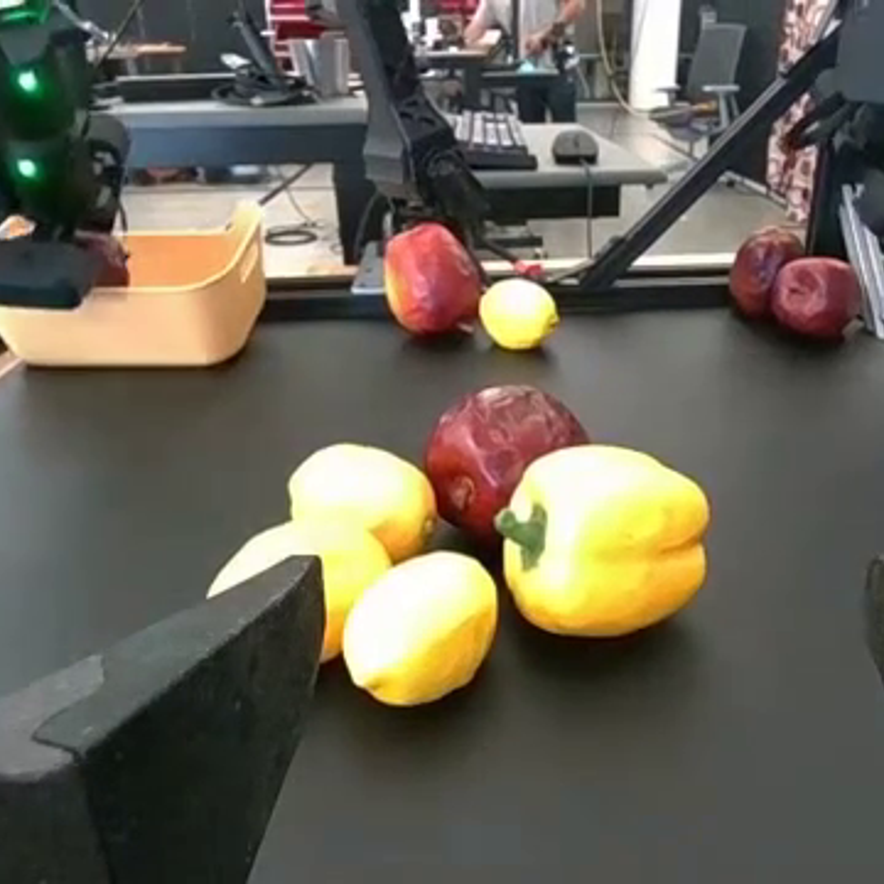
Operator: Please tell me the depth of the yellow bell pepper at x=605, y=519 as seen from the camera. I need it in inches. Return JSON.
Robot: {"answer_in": 11.9}
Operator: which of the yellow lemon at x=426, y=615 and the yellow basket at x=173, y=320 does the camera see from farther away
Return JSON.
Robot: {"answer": "yellow basket"}
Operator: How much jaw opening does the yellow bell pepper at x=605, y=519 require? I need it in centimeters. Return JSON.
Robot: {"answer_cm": 7.8}
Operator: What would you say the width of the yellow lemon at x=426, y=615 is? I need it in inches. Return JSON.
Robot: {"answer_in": 2.4}
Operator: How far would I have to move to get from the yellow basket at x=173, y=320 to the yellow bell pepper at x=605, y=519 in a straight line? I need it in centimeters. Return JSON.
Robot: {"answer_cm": 40.3}
